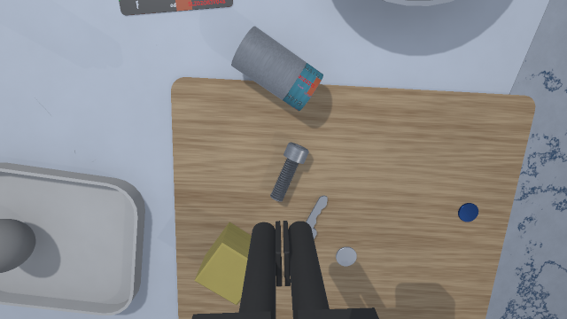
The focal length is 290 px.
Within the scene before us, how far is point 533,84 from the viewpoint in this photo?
980 millimetres

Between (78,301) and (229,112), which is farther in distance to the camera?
(78,301)

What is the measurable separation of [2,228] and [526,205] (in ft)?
4.642

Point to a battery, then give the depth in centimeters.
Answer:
(276,68), 20.1 centimeters

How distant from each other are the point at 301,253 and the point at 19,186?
27.2 cm

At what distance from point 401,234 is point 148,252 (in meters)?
0.235

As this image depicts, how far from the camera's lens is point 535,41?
0.949 metres

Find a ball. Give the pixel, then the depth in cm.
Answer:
(15, 244), 22.7 cm

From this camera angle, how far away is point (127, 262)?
266 millimetres

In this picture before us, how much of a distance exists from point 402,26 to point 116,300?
0.352m

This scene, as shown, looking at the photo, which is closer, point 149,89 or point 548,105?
point 149,89

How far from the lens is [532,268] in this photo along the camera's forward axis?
1.139m

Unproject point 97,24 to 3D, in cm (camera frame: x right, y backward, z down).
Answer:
(-14.4, -22.4, -10.5)

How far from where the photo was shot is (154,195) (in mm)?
256

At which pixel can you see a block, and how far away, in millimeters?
(226, 264), 225 millimeters

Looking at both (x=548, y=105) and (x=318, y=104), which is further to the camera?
(x=548, y=105)

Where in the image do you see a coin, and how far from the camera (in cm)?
(345, 256), 27.0 cm

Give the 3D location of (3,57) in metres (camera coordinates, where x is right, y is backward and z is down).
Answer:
(-0.220, -0.227, -0.080)

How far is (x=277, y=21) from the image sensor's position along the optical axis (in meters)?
0.228

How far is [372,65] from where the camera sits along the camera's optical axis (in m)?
0.237

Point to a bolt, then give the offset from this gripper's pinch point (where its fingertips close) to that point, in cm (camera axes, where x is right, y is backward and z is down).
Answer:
(289, 169), offset (0.5, -10.5, -2.6)

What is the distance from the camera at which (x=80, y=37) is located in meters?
0.226

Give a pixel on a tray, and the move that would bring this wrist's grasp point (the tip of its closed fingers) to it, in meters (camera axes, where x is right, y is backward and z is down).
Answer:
(73, 240), offset (-0.187, -0.127, 0.038)
